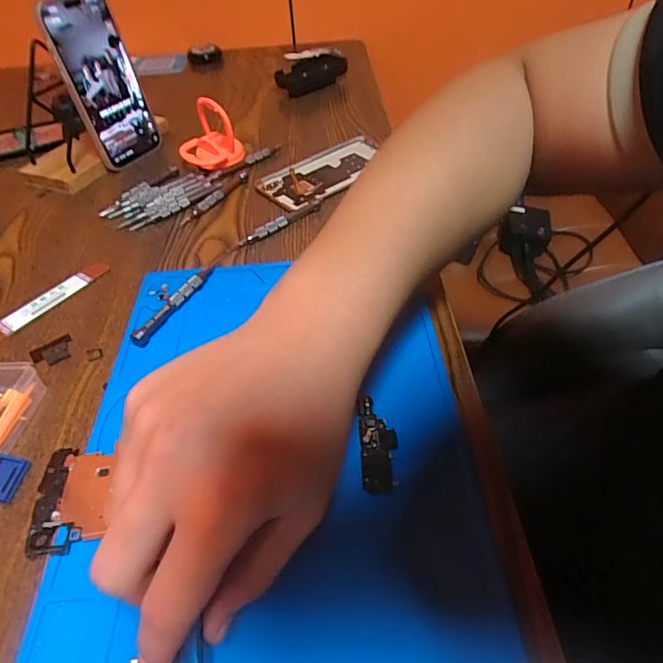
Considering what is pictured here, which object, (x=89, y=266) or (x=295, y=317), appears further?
(x=89, y=266)

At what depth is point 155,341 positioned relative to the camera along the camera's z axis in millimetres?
368

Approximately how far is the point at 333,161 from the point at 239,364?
0.407 m

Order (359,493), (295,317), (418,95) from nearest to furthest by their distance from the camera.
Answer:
(295,317)
(359,493)
(418,95)

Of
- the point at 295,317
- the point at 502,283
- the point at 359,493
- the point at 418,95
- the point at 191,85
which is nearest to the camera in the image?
the point at 295,317

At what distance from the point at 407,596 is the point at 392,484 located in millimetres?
56

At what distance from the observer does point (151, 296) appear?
40.3 centimetres

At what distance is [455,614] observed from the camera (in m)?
0.238

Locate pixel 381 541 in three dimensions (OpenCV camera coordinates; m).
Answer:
(0.027, 0.111, 0.261)

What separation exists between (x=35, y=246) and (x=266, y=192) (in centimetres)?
22.7

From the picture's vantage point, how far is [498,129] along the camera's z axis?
0.972ft

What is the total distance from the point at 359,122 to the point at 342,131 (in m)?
0.027

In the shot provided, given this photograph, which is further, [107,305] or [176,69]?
[176,69]

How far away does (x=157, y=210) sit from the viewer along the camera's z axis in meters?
0.489

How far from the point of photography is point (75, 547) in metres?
0.260

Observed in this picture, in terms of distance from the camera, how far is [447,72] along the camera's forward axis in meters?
0.518

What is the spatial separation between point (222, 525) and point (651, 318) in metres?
0.612

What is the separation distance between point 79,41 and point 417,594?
0.573 m

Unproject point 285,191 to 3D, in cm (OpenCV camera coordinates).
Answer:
(-4.7, -14.5, 51.0)

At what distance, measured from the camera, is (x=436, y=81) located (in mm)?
544

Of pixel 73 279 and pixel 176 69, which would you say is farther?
pixel 176 69

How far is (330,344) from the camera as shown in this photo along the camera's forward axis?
0.703 ft

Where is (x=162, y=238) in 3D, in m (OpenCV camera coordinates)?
(-0.160, -0.088, 0.465)
